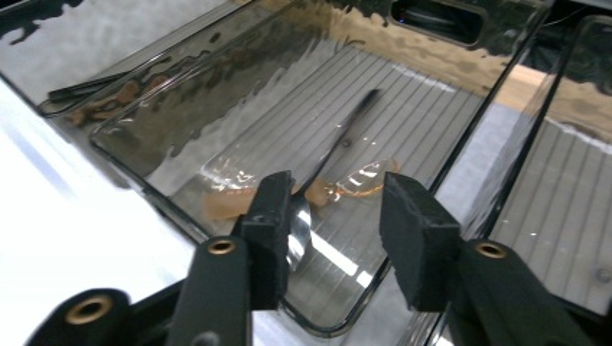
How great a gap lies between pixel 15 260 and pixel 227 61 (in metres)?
0.194

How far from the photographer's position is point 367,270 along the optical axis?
0.183 meters

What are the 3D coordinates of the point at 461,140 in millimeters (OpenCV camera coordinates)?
(72, -15, 145)

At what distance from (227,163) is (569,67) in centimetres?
26.3

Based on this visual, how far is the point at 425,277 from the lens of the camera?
0.237ft

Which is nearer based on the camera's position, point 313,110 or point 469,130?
point 469,130

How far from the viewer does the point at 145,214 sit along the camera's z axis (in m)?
0.217

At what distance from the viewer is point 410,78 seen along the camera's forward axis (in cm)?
28.5

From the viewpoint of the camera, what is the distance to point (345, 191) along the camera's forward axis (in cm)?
21.6

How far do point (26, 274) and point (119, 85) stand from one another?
0.437 feet

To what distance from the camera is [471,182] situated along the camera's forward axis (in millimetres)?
218

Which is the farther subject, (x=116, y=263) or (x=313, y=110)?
(x=313, y=110)

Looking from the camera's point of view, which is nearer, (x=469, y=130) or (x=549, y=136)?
(x=469, y=130)

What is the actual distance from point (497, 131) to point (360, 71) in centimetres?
12.8

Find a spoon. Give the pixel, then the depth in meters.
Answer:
(300,227), 0.198 meters

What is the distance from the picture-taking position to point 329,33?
32.2 cm

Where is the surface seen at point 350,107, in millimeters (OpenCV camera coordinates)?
(38, -56, 267)

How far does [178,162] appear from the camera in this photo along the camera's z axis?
0.784 feet
